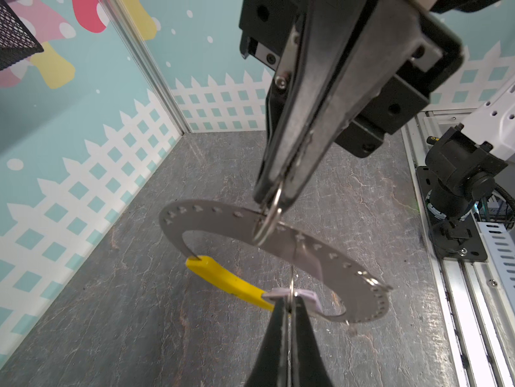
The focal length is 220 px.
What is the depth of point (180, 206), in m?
0.084
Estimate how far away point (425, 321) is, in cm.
30.8
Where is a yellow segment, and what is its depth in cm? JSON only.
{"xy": [56, 69], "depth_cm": 46.4}
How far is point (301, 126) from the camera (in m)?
0.065
